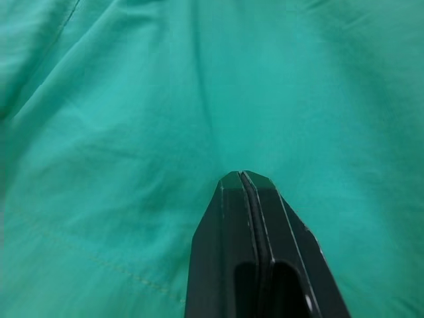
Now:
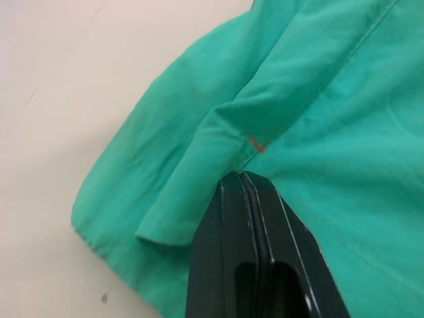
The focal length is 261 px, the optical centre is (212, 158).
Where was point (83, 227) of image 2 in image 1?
out of view
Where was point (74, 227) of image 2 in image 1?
out of view
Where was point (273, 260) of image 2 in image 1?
on the gripper
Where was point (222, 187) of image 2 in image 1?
on the gripper
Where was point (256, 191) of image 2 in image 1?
on the gripper
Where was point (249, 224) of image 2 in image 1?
on the gripper
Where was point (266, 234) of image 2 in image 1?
on the gripper
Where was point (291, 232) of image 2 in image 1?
on the gripper
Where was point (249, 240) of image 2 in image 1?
on the gripper
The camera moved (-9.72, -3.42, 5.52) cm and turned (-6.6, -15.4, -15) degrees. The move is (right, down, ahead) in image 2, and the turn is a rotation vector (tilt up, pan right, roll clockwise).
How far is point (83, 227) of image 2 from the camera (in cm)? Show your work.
In image 1: out of view, so can't triangulate
Depth by eye: about 9.1 cm
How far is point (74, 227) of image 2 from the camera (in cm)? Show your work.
In image 1: out of view, so can't triangulate
Depth by eye: about 9.4 cm
